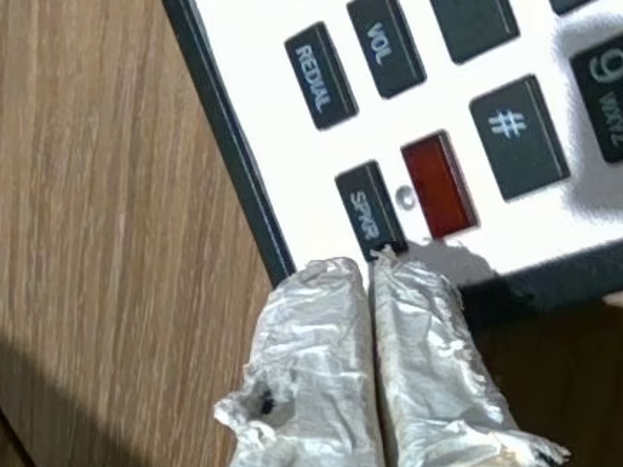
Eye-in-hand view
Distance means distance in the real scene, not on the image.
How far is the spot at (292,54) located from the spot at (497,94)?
3.5 centimetres
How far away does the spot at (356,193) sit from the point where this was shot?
14.6 centimetres
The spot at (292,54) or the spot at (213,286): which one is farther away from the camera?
the spot at (213,286)
